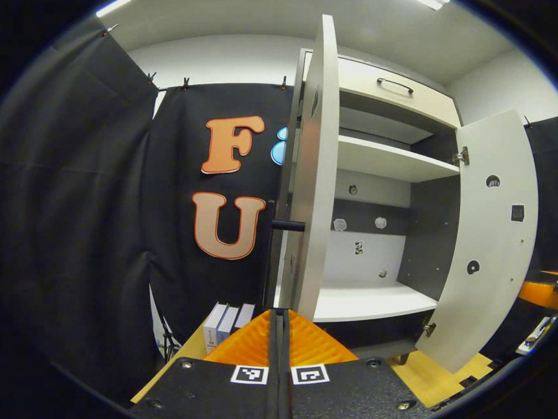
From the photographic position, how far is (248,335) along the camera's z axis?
0.289 ft

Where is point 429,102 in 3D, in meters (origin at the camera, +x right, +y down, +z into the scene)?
(0.244, -0.198, 0.226)

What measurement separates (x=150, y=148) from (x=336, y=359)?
0.68m

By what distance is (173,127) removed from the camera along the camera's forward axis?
0.51 metres

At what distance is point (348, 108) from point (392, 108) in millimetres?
69

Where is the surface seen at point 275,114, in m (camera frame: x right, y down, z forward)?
(-0.010, -0.292, 0.511)

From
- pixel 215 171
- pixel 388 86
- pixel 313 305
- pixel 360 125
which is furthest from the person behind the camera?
pixel 215 171

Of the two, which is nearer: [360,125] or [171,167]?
[360,125]

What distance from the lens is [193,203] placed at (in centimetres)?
49.8

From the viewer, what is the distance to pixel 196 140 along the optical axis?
0.49 m

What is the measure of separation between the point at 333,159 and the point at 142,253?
0.61m

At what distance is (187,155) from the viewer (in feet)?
1.63

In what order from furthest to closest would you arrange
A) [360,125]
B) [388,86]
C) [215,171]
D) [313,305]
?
[215,171]
[360,125]
[388,86]
[313,305]

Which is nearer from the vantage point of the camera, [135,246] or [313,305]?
[313,305]

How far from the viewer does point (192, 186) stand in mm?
497

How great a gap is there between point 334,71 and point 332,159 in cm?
8.2

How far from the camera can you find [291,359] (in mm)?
67

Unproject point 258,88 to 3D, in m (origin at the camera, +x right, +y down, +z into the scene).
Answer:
(-0.062, -0.408, 0.516)

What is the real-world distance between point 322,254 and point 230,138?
1.543ft

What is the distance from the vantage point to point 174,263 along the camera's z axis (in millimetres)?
503

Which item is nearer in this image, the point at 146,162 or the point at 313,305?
the point at 313,305

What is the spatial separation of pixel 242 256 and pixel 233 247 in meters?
0.03

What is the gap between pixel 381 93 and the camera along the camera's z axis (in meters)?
0.22
